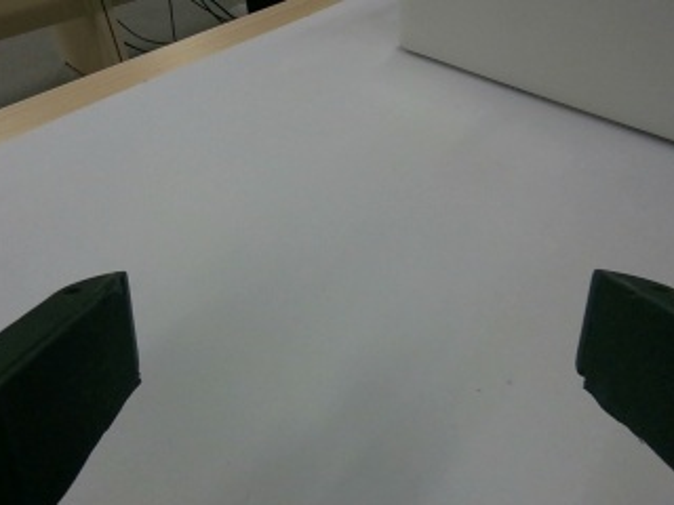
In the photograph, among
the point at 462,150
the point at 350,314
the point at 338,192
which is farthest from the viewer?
the point at 462,150

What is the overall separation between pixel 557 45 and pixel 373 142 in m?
0.145

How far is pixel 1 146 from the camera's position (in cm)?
31.0

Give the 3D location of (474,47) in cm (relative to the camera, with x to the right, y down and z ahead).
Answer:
(10.9, -16.3, 36.5)

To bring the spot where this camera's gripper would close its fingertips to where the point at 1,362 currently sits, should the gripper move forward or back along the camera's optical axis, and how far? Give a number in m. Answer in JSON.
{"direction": "back", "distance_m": 0.056}

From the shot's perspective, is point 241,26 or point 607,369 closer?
point 607,369

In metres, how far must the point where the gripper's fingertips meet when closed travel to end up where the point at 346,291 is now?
0.116

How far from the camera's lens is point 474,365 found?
20.2 centimetres

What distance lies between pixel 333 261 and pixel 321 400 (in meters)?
0.078

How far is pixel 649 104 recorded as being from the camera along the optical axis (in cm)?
30.8

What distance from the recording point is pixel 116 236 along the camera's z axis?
25.2cm

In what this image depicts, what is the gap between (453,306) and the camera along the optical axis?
22.5 centimetres

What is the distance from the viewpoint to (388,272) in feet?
0.782

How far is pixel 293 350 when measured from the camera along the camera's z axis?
205mm

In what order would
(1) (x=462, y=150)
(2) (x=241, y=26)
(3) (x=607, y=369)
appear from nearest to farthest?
(3) (x=607, y=369), (1) (x=462, y=150), (2) (x=241, y=26)

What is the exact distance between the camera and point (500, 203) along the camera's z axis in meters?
0.279

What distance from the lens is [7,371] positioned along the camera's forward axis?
57 mm

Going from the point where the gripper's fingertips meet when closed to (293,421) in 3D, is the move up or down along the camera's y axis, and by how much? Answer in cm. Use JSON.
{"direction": "down", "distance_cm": 6.0}

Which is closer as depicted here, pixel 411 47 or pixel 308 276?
pixel 308 276

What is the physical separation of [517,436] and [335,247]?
0.125 meters

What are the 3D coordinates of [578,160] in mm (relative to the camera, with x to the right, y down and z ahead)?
(160, -61, 309)

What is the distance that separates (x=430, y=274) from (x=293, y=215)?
3.38 inches

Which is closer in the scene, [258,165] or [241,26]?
[258,165]

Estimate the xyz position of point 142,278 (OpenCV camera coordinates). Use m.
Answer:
(-0.100, 0.014, 0.231)

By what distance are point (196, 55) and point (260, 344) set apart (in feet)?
1.198

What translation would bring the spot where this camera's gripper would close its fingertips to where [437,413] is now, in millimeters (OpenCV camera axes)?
(35, 58, 73)

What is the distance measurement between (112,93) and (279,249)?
0.270 m
